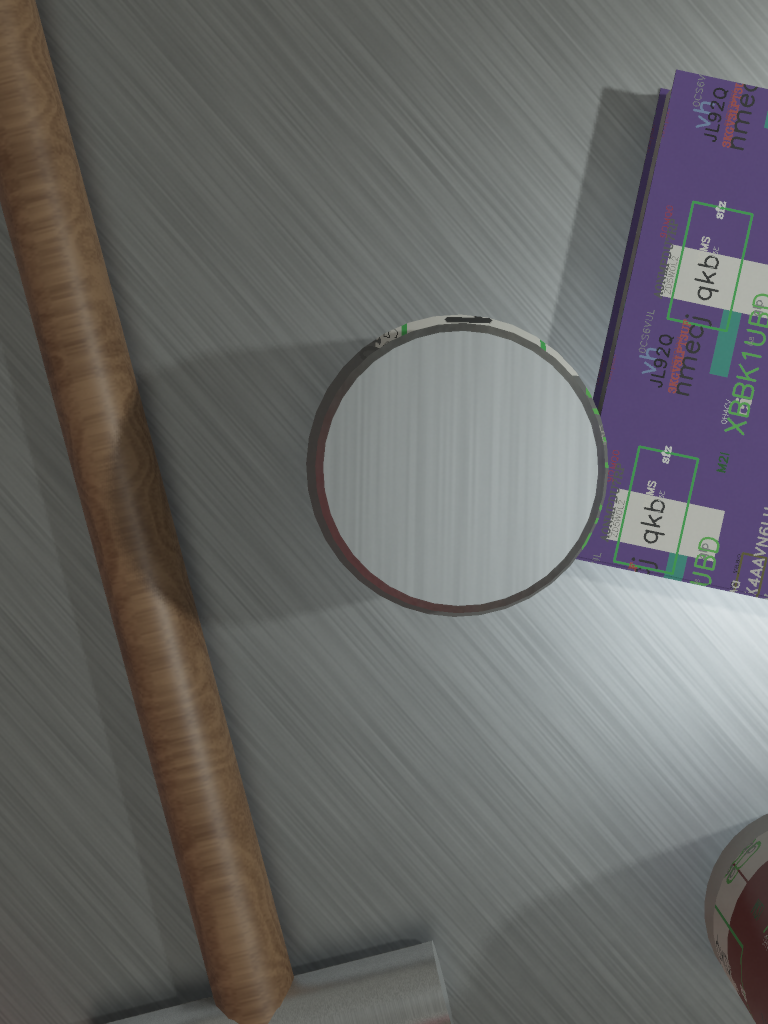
Query: Is it the case that the jar @ (457, 465) is closer to the camera than the point at (395, 976)? (Y/N)
Result: Y
Query: Hey, which is nearer the camera, the point at (207, 831) or the point at (340, 429)?
Result: point at (340, 429)
Query: Work out how far the point at (356, 523) is from the camera's viewpoint. Measure in centimeters. Roughly is fine.
Result: 41
Query: Find the depth of the point at (113, 238). Measure in centimeters. Roughly is fine.
Result: 52
Query: distance camera the point at (383, 972)
Measure in centimeters. Roughly is fine.
Result: 51
Query: How far away does the point at (191, 777) sit from the point where this was shot, in centimeters? Roughly is fine.
Result: 50
